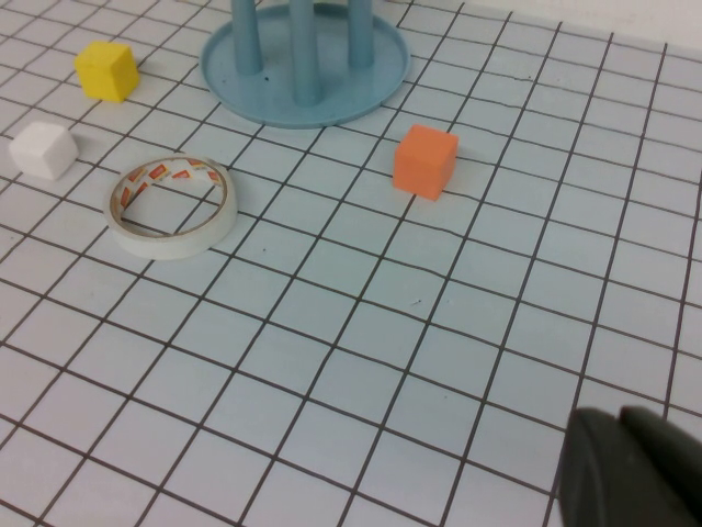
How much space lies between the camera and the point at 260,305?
43.4cm

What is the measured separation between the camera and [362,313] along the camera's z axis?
0.428m

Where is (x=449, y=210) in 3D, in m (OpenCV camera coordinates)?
(0.078, -0.045, 0.486)

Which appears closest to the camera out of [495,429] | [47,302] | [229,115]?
[495,429]

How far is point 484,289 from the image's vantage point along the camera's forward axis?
43.9 cm

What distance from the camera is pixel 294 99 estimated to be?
566mm

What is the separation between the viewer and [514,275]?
1.466 ft

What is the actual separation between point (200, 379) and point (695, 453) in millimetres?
336

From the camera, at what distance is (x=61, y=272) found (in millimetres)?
454

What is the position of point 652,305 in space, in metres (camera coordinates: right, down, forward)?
(0.199, 0.022, 0.430)

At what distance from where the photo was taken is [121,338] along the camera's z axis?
419 mm

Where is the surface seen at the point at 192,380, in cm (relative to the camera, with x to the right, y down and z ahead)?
(-9.0, 6.5, 39.9)

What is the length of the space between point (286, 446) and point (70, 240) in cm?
22.4

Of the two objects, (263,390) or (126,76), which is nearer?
(263,390)

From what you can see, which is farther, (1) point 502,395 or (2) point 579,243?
(2) point 579,243

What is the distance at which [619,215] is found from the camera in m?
0.482

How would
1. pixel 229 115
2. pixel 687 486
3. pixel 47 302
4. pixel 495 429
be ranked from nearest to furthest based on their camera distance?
pixel 687 486 → pixel 495 429 → pixel 47 302 → pixel 229 115

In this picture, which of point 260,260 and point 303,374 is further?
point 260,260

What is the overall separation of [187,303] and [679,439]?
370mm

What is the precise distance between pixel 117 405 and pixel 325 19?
43.2cm

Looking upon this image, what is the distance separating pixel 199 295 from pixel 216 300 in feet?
0.042

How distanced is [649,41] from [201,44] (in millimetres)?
419

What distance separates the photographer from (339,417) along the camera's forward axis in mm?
382
